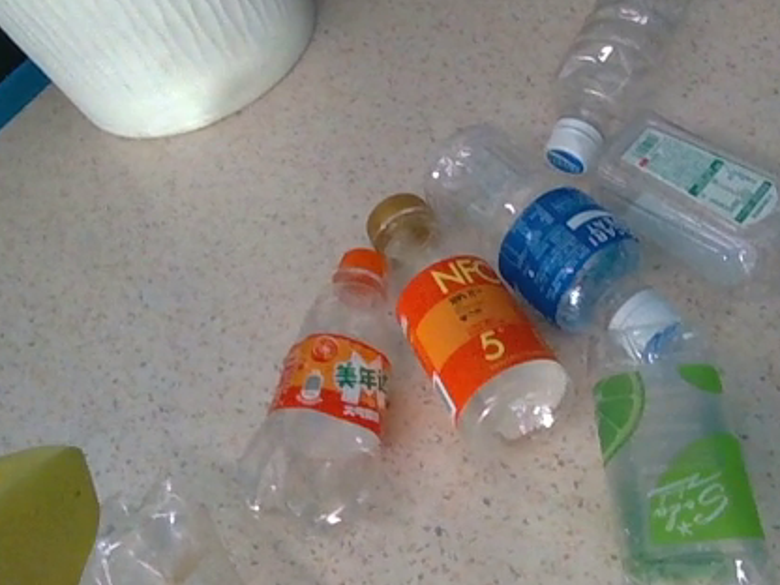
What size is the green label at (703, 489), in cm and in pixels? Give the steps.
Actual size ≈ 3.8 cm
Opposite edges: (649, 494), (748, 485)
Apparent size = √((748 - 649)² + (494 - 485)²) = 99 px
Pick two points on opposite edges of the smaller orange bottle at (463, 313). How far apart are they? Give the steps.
Actual size ≈ 5.3 cm
Opposite edges: (411, 344), (506, 290)
Apparent size = √((506 - 411)² + (344 - 290)²) = 109 px
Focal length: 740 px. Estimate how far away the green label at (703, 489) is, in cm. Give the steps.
Depth = focal length · actual size / apparent size = 740 · 3.8 / 99 = 28.4 cm
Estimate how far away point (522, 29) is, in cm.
56.5
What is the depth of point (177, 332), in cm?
45.7
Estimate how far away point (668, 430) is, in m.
0.297
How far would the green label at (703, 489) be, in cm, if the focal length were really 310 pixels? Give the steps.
Depth = focal length · actual size / apparent size = 310 · 3.8 / 99 = 11.9 cm
